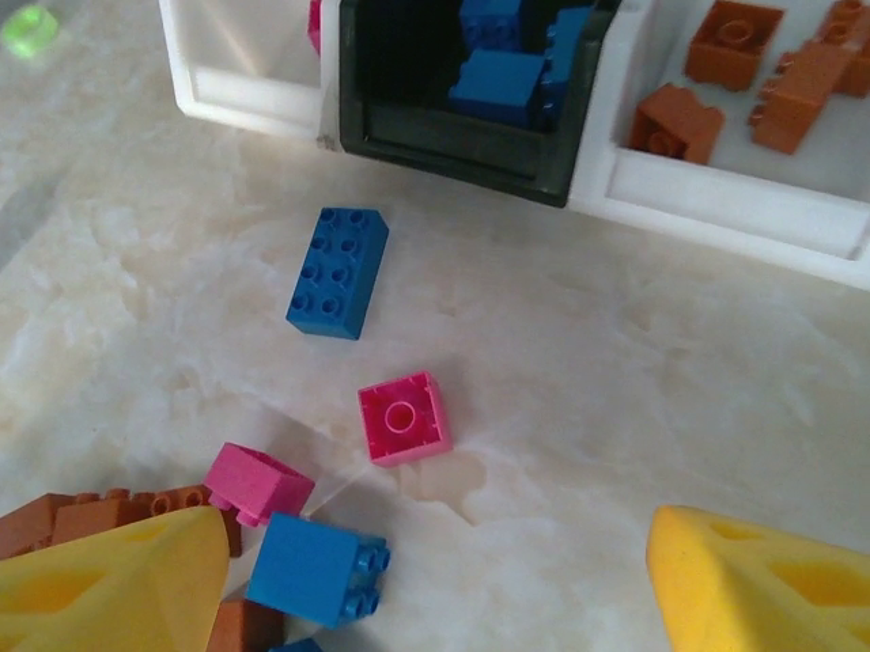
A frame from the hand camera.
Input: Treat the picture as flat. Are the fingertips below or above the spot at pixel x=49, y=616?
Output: Above
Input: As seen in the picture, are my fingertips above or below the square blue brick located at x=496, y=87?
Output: Below
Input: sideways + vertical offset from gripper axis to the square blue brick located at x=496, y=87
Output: Right: 3.0cm, then up: 6.7cm
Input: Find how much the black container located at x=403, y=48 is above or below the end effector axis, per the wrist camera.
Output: Up: 8.5cm
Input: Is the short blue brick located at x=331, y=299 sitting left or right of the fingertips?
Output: Left
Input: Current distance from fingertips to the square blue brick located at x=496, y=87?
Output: About 22.5cm
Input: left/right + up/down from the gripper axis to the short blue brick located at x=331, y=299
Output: Left: 4.8cm, then down: 2.2cm
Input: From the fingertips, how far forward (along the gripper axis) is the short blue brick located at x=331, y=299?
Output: About 16.2cm
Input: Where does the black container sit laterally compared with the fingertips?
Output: Left: 1.6cm
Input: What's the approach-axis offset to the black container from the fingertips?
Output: About 24.2cm
